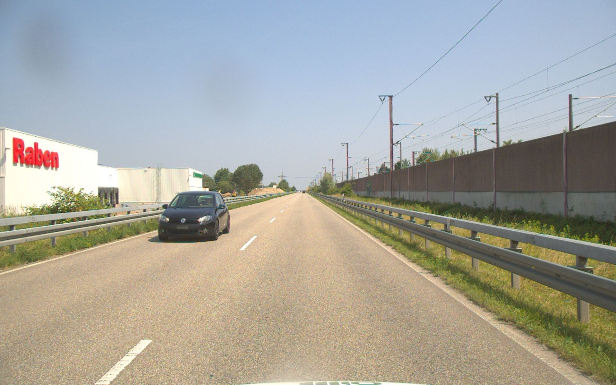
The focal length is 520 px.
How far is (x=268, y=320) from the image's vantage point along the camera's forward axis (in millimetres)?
6317

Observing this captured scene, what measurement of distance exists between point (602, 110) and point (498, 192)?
22.7 meters

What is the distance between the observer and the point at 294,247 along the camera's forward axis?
14066 mm

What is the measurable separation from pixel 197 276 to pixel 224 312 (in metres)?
3.00

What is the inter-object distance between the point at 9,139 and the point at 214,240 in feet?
128

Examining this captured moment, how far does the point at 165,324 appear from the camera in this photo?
5.92 meters

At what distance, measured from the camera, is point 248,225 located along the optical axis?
74.2 ft

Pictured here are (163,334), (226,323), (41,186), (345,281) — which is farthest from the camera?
(41,186)

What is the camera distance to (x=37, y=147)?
5118 cm

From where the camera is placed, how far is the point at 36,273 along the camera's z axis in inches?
377

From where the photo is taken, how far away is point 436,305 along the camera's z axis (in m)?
7.03

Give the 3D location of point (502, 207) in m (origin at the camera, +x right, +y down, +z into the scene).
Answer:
(9.75, 0.88, 26.70)

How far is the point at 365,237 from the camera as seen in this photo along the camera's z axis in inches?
678

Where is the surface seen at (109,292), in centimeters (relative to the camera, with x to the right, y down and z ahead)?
(-305, 147, 776)

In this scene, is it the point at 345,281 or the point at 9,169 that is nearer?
the point at 345,281

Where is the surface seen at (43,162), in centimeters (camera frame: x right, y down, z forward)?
(-2737, -259, 5264)

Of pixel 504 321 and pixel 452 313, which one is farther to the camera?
pixel 452 313

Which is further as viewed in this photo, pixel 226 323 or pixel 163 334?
pixel 226 323

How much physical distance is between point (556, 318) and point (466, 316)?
3.36 feet

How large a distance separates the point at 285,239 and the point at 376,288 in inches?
319

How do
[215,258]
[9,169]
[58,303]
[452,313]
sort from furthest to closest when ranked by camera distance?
[9,169], [215,258], [58,303], [452,313]

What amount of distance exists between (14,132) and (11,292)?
45.5m

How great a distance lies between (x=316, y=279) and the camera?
908 centimetres
